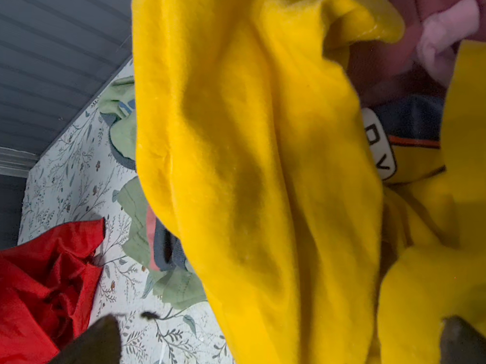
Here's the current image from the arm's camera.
lateral offset of the small white tag at pixel [380, 141] from the gripper fingers in centimeters? Answer in JSON. Use signs: + is right.
Answer:
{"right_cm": 4.7}
Would a 3 centimeters advance of the TCP along its approach vector fall short of the small white tag at pixel [380, 141]? Answer in JSON.
Answer:
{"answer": true}
Tool frame: the small white tag at pixel [380, 141]'s up/down offset from the tool axis in centimeters? Answer in JSON. Positive means down.
Answer:
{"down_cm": -2.2}
